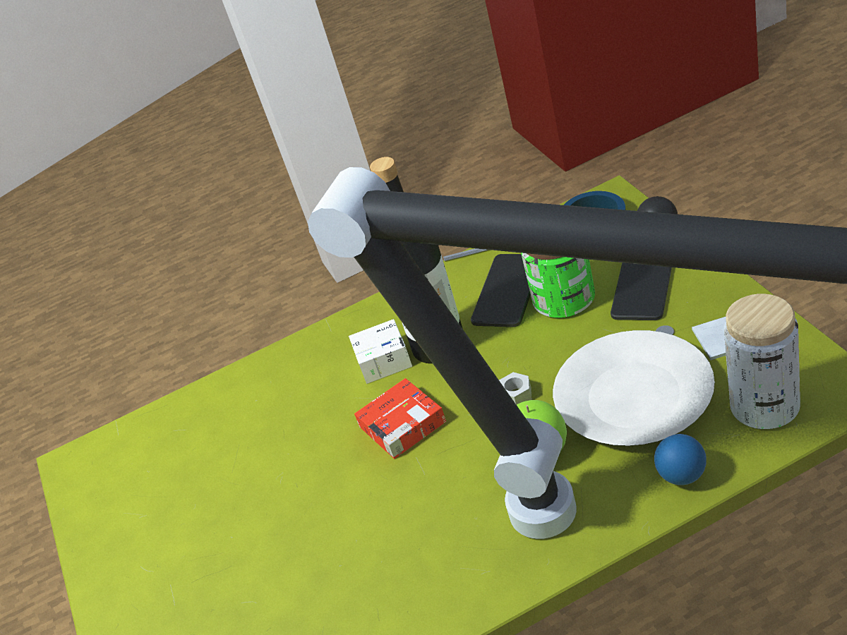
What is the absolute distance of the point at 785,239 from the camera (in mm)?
882

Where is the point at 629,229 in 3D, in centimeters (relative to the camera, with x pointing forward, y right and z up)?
(92.1, 17.3, 7.4)

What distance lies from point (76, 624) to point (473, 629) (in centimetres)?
48.1

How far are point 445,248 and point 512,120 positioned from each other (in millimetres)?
542

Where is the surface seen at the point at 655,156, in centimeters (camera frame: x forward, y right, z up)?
(292.2, 61.9, 43.1)

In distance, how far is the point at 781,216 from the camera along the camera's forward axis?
2616 millimetres

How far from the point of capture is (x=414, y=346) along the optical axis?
1473 millimetres

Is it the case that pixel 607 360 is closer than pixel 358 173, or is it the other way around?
pixel 358 173

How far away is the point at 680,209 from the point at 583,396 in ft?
4.859

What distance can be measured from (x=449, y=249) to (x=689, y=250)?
6.348ft

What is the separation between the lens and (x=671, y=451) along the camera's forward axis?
120.2 centimetres

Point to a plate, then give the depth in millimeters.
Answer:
(633, 387), 1355 millimeters

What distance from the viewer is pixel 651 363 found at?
137.8 cm

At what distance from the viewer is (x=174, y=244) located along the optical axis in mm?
3163

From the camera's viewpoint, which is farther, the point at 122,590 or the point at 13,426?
the point at 13,426

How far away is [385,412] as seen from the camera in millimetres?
1393

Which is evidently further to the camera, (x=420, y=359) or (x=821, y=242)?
(x=420, y=359)

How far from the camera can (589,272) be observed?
4.807ft
